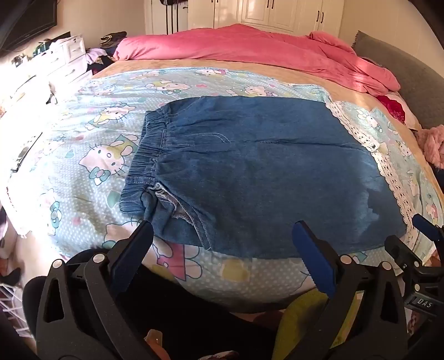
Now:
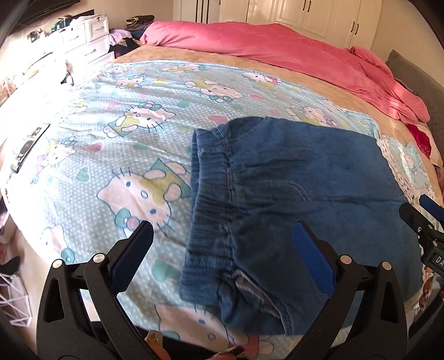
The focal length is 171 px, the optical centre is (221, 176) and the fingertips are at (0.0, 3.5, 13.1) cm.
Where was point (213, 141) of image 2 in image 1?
[157, 116]
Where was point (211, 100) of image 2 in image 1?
[163, 94]
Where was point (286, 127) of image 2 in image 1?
[219, 101]
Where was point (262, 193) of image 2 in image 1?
[187, 141]
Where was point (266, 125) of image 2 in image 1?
[200, 101]
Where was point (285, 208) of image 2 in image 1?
[204, 148]
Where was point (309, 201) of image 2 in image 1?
[229, 143]
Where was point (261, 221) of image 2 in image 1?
[182, 156]
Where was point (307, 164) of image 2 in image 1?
[234, 122]
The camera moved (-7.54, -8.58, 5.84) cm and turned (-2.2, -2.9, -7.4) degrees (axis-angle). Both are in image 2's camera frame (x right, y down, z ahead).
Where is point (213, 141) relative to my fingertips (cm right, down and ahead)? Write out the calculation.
Match in image 1: (157, 116)
Lens distortion: too large to triangulate
Estimated depth: about 22.1 cm
Right of the camera: about -1.1 cm
Down from the camera: about -4.7 cm
Offset = (right, down, depth) - fingertips = (-1.1, -4.7, 22.1) - (0.0, 3.5, 13.1) = (-1.1, -8.2, 9.0) cm
Between the fingers? no
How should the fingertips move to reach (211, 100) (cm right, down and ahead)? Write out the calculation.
Match in image 1: (163, 94)
Lens distortion: too large to triangulate
Estimated depth: about 31.1 cm
Right of the camera: about -2.1 cm
Down from the camera: about -14.9 cm
Offset = (right, down, depth) - fingertips = (-2.1, -14.9, 31.1) - (0.0, 3.5, 13.1) = (-2.1, -18.4, 18.0) cm
Between the fingers? no
